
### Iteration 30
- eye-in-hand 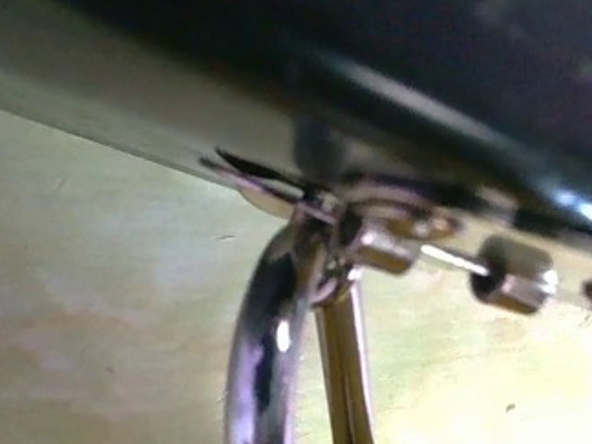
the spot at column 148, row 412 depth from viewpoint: 11 centimetres.
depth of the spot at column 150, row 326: 11 centimetres.
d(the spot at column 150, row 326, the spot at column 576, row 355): 9 centimetres.

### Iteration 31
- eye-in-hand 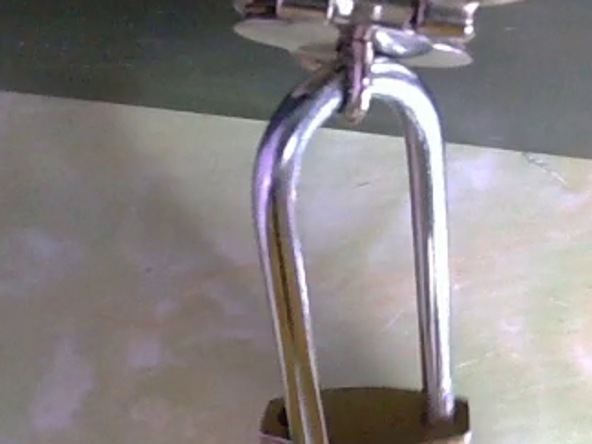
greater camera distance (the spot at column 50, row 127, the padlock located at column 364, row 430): The spot at column 50, row 127.
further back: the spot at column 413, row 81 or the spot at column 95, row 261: The spot at column 95, row 261.
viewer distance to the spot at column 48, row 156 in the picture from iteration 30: 10 centimetres.

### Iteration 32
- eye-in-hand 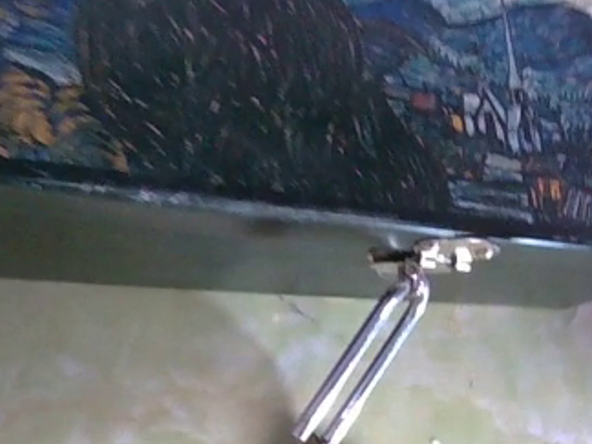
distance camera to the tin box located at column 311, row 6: 16 centimetres.

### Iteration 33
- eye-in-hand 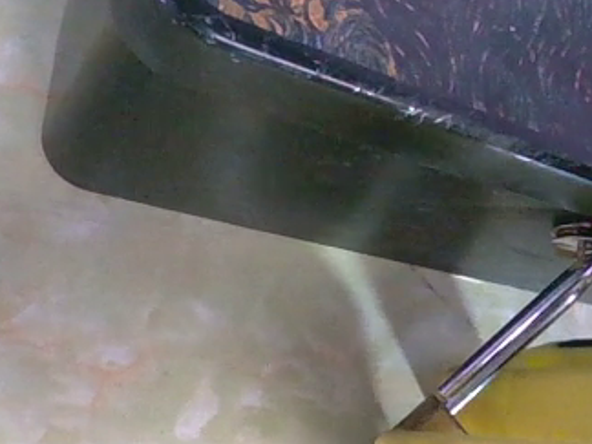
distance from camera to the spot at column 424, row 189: 15 centimetres.
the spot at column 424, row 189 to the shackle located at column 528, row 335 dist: 6 centimetres.
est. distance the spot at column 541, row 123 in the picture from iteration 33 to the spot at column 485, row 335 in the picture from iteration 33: 11 centimetres.
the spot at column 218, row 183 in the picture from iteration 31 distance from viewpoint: 12 centimetres.
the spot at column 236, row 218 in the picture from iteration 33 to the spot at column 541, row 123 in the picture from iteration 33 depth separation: 6 centimetres.
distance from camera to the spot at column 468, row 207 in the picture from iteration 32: 16 centimetres.
